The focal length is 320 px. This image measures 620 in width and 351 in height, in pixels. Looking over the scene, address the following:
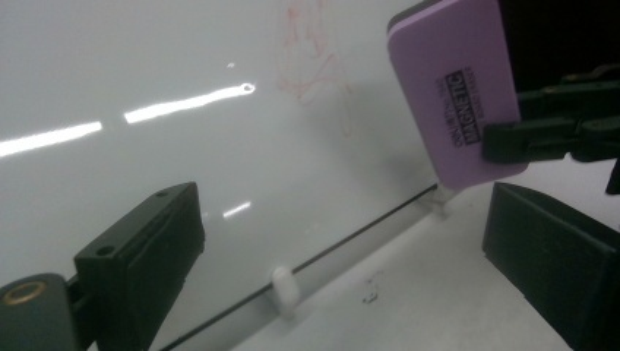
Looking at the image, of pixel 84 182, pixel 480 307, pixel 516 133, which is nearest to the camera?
pixel 84 182

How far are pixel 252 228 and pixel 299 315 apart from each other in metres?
0.064

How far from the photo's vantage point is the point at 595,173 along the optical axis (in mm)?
357

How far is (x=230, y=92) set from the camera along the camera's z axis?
0.587 feet

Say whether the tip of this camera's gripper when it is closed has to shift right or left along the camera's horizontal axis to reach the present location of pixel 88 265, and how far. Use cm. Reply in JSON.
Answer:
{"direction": "left", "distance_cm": 5.0}

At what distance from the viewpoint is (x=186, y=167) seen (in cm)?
16.0

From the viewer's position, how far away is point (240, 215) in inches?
6.77

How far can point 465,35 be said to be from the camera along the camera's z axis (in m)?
0.146

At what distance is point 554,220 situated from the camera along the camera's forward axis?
0.069m

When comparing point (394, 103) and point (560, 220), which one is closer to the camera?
point (560, 220)

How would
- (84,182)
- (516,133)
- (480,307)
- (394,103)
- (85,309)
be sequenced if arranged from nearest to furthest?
1. (85,309)
2. (84,182)
3. (516,133)
4. (480,307)
5. (394,103)

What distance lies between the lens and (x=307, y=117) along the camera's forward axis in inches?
8.10

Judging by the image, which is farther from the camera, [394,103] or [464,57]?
[394,103]

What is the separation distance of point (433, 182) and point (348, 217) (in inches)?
3.90

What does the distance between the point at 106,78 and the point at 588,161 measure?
0.241 meters

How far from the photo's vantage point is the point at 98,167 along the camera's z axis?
140mm

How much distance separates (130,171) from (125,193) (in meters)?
0.010

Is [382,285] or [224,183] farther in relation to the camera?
[382,285]

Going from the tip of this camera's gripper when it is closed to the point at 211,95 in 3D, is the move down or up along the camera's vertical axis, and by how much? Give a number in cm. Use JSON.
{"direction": "up", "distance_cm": 5.0}

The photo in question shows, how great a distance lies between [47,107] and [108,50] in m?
0.038

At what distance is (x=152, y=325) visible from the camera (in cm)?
6.8

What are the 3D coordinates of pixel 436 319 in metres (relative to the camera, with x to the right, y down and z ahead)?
(0.081, 0.092, 0.199)

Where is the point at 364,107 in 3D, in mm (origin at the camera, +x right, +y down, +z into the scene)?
(42, -50, 236)

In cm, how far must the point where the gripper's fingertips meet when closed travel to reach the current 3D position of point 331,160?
10.0

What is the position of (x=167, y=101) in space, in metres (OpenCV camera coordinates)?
(-0.072, -0.037, 0.160)

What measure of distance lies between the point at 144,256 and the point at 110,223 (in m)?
0.093

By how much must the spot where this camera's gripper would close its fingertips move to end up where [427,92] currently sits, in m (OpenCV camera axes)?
(0.051, -0.049, 0.051)
